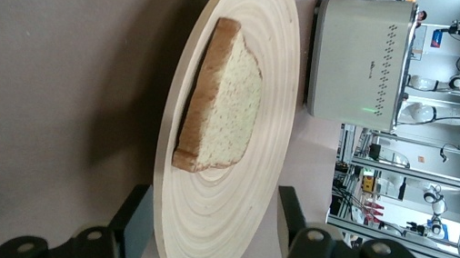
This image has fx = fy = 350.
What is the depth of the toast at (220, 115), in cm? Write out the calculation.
True size ≈ 10.8 cm
Edges: (205, 169), (244, 37)
Apparent size = sqrt((244 - 205)^2 + (169 - 37)^2) = 138 px
Distance = focal length * true size / apparent size = 350 * 10.8 / 138 = 27.4 cm
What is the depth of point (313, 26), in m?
0.696
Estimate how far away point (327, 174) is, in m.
1.242
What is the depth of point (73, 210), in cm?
21.5
